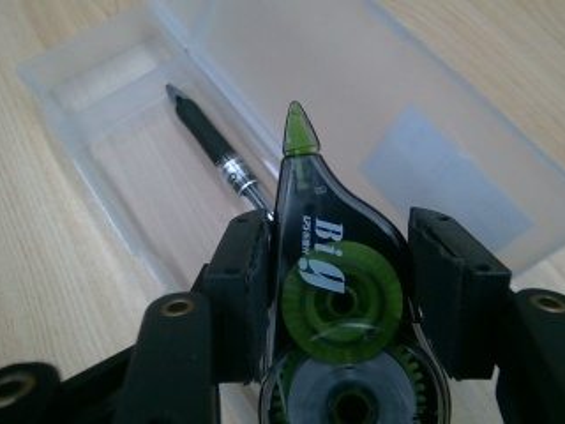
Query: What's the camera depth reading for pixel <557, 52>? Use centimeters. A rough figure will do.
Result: Around 20 cm.
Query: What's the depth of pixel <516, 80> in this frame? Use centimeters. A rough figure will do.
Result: Around 20 cm.
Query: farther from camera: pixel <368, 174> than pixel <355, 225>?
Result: Yep.
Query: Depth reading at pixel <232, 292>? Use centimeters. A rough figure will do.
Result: Around 7 cm.
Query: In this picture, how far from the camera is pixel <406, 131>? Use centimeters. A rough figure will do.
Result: Around 19 cm.
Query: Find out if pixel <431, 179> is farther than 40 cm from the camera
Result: Nope.
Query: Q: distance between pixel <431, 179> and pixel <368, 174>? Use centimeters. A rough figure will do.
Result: Around 3 cm.
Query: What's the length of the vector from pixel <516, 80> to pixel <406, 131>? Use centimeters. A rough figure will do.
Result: Around 7 cm.
